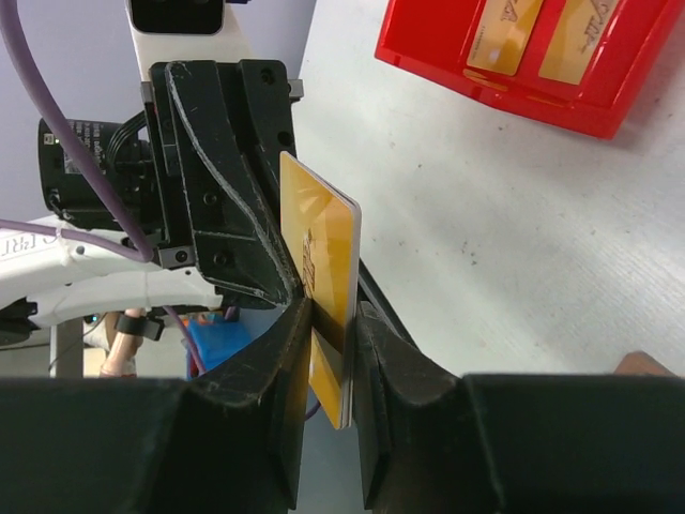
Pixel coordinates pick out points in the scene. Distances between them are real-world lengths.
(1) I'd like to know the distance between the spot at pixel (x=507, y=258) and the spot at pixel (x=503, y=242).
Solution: 13 mm
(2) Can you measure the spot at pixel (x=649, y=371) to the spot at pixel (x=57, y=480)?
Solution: 286 mm
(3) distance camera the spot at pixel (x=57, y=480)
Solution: 28 mm
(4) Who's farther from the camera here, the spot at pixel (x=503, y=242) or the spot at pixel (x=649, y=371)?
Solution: the spot at pixel (x=503, y=242)
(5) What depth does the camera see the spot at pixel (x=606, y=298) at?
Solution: 257 mm
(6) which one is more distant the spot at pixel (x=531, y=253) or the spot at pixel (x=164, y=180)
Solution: the spot at pixel (x=531, y=253)
